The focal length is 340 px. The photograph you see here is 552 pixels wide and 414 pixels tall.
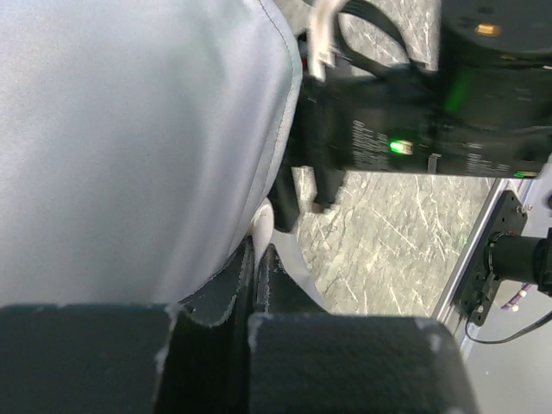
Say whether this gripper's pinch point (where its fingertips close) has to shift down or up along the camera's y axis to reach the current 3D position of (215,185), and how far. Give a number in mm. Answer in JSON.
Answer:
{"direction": "up", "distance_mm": 29}

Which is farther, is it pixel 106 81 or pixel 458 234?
pixel 458 234

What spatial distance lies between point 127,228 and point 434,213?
0.386 m

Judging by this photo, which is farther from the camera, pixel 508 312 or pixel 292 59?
pixel 508 312

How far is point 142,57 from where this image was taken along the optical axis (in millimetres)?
165

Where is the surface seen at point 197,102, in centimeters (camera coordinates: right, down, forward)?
(-3.8, -5.3, 16.7)

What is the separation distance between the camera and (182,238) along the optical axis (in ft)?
0.533

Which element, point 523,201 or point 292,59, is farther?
point 523,201

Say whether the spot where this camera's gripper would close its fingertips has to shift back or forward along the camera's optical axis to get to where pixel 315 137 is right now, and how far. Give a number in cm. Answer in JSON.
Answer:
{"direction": "forward", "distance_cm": 3.2}

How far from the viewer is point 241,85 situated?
16.6cm

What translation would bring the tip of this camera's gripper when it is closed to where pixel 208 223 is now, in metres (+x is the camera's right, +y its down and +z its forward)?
(-0.026, -0.011, 0.012)

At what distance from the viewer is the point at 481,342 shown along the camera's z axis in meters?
0.481

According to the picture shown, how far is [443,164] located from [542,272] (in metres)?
0.353

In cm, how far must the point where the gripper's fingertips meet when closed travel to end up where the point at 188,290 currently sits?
4.2

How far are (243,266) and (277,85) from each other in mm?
94

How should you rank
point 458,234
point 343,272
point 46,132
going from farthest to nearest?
point 458,234
point 343,272
point 46,132

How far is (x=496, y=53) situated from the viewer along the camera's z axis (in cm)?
10.6

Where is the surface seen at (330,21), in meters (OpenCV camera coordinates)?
(0.028, -0.092, 0.165)

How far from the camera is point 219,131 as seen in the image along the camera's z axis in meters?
0.165

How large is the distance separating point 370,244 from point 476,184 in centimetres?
21.7

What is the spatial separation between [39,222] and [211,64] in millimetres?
110

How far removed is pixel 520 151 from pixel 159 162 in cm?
17.0

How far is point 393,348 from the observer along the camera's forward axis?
3.1 centimetres

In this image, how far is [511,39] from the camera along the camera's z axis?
0.337 ft

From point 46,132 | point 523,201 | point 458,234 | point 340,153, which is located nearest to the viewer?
point 46,132

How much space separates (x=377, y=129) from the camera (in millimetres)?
176

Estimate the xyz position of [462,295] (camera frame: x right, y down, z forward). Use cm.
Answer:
(25.0, 11.5, 44.5)
